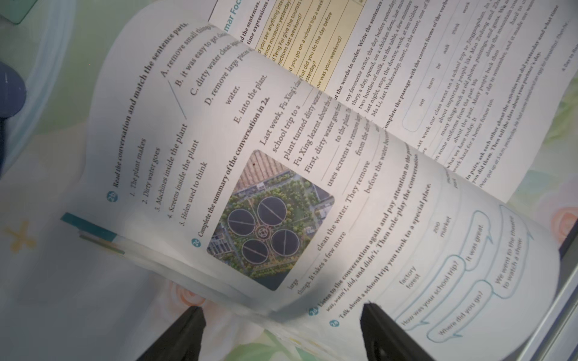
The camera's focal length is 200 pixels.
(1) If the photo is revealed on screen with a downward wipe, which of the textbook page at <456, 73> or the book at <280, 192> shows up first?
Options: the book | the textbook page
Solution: the textbook page
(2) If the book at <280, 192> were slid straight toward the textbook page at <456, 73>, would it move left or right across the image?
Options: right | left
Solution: right
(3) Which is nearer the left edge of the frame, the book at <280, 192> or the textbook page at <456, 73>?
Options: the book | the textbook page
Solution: the book
